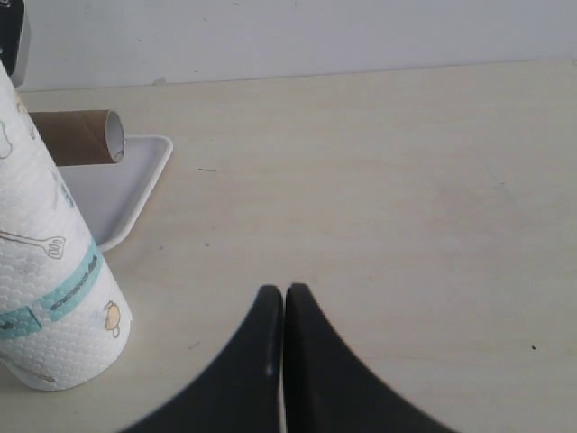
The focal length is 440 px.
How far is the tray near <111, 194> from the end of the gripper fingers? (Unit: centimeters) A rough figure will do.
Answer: 37 cm.
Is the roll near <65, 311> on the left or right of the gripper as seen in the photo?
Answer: Left.
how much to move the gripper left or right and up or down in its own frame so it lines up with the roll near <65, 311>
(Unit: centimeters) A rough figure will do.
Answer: Left by 12 cm and down by 8 cm.
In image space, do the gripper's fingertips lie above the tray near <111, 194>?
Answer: Nope.
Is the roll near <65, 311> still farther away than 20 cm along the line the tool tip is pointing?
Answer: Nope.
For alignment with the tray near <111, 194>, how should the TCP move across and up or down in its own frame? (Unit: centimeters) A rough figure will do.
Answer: Left by 17 cm and down by 8 cm.
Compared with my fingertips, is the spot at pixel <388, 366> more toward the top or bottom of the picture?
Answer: Bottom.
